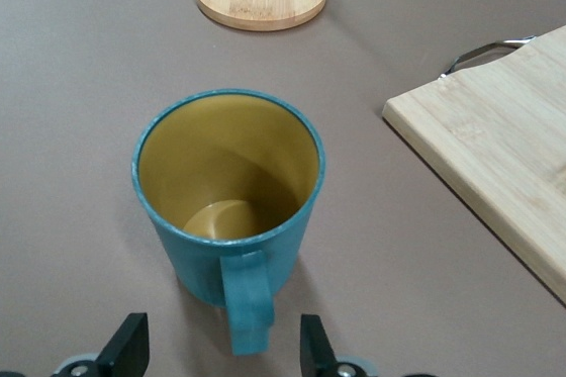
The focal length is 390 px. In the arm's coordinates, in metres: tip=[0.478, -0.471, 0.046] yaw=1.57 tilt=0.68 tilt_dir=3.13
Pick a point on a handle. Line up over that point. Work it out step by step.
Handle: at (246, 282)
Going straight down, the gripper lands at: (228, 371)
Gap right in the image ≈ 0.010 m
Gap up in the image ≈ 0.017 m
Image right, in the arm's axes = (cos(yaw), sin(yaw)) = (cos(1.57), sin(1.57)) = (0.001, 1.000)
Image up, in the arm's axes = (-sin(yaw), cos(yaw)) = (-1.000, 0.001)
Move = gap right × image right + gap up × image up = 0.010 × (0.001, 1.000) + 0.017 × (-1.000, 0.001) = (-0.017, 0.010) m
Goal = tip + move = (0.478, -0.471) + (-0.017, 0.010) = (0.461, -0.461) m
Length of the move = √((-0.017)² + 0.010²) = 0.01972 m
Lined up before the move (within 0.02 m)? 0.01972 < 0.02, so yes
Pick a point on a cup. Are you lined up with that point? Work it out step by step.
Cup: at (229, 161)
Going straight down, the gripper lands at: (228, 371)
Gap right in the image ≈ 0.001 m
Gap up in the image ≈ 0.108 m
Image right, in the arm's axes = (cos(yaw), sin(yaw)) = (cos(1.57), sin(1.57)) = (0.001, 1.000)
Image up, in the arm's axes = (-sin(yaw), cos(yaw)) = (-1.000, 0.001)
Move = gap right × image right + gap up × image up = 0.001 × (0.001, 1.000) + 0.108 × (-1.000, 0.001) = (-0.108, 0.001) m
Goal = tip + move = (0.478, -0.471) + (-0.108, 0.001) = (0.370, -0.470) m
Length of the move = √((-0.108)² + 0.001²) = 0.108 m
Lined up (within 0.02 m)? 0.108 ≥ 0.02, so no
